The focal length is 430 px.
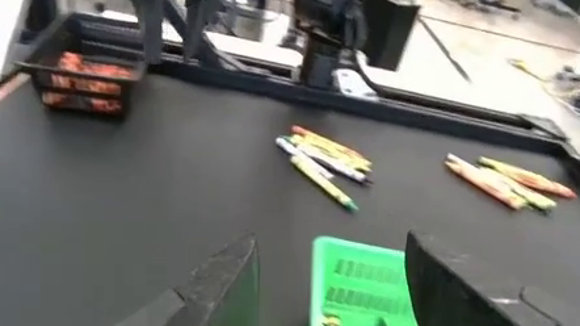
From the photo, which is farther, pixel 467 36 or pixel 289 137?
pixel 467 36

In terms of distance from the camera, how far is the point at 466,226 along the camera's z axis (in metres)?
0.428

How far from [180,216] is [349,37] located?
12.72 inches

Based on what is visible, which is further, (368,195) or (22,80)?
(22,80)

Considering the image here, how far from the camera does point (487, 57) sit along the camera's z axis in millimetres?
3717

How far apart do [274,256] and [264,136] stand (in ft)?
0.604

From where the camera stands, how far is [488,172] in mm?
519

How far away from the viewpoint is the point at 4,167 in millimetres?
365

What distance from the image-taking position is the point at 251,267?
0.303 ft

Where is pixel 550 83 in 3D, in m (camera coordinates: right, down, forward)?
(2.128, -0.646, 3.495)

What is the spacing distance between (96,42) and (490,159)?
51.8 cm

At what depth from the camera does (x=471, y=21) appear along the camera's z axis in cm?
430.6

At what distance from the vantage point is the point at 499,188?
1.582ft

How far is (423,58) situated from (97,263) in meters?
3.300

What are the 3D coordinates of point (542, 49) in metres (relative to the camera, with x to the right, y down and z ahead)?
(2.392, -1.072, 4.065)

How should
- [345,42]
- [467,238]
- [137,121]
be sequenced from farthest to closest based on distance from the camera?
[345,42]
[137,121]
[467,238]

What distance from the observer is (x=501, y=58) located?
377.1 centimetres

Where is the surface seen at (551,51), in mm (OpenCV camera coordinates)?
(2481, -1048, 4066)

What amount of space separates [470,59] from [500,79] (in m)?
0.323

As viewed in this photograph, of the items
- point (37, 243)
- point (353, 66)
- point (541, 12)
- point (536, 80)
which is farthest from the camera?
point (541, 12)

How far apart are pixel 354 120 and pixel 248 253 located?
49.3 cm

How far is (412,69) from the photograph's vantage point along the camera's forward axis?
3038 mm
